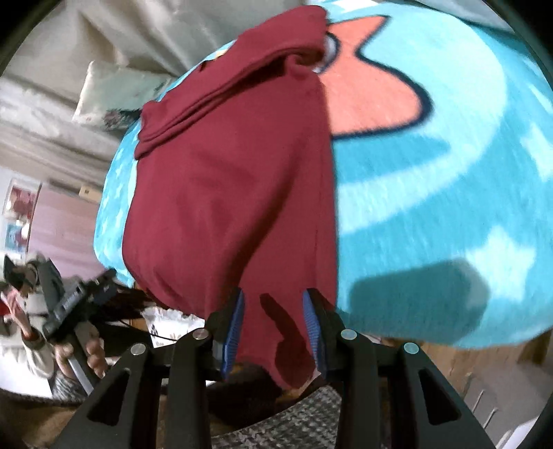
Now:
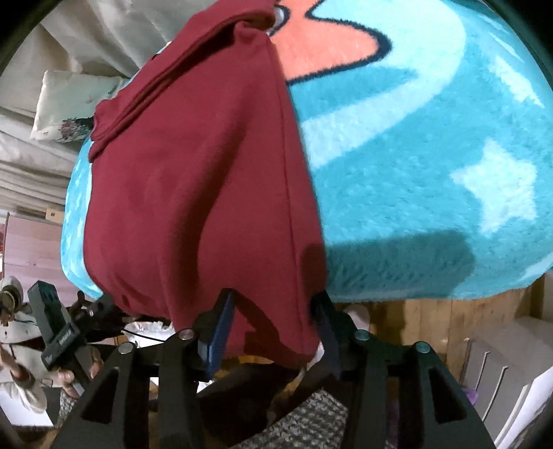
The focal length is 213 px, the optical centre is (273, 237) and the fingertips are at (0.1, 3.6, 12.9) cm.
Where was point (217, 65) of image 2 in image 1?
[267, 98]
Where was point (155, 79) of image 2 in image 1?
[206, 96]
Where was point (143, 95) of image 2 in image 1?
[193, 109]
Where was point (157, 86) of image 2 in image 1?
[208, 103]
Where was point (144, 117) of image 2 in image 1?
[194, 130]
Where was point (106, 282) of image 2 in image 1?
[144, 276]
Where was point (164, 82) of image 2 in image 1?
[215, 100]
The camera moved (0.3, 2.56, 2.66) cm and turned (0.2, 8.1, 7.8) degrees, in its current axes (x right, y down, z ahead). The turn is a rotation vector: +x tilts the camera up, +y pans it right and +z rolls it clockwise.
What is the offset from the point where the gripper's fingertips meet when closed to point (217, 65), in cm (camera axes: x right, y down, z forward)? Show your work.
Match in image 1: (267, 98)
Lens distortion: too large to triangulate
Depth: about 13.8 cm
Right of the camera: about -5.0 cm
Down from the camera: about -15.3 cm
From the fingertips = (right, down, depth) - fingertips = (-5.0, -15.3, 13.8) - (0.1, 3.6, 12.9) = (-5.1, -18.9, 0.9) cm
Would closing now pinch that exact spot? no
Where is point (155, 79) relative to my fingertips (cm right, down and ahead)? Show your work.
Match in image 1: (206, 96)
Lens distortion: too large to triangulate
Depth: about 16.2 cm
Right of the camera: about -13.3 cm
Down from the camera: about -17.9 cm
From the fingertips = (right, down, depth) - fingertips = (-13.3, -17.9, 16.2) - (0.1, 3.6, 12.9) = (-13.4, -21.5, 3.3) cm
Would closing now pinch that exact spot? no
